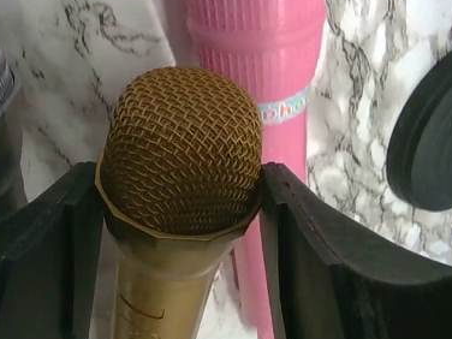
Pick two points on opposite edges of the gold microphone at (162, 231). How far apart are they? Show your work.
Real size ~ 3.6 cm
Opposite edges: (109, 231), (244, 231)
Size in the image = 244 - 109 = 135 px
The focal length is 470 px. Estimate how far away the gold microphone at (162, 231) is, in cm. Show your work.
Depth = focal length * real size / size in the image = 470 * 3.6 / 135 = 12.5 cm
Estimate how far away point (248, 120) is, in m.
0.126
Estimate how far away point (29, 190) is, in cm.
17.0
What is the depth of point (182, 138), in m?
0.118
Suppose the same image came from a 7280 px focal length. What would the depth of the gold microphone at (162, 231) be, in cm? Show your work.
Depth = focal length * real size / size in the image = 7280 * 3.6 / 135 = 194.1 cm
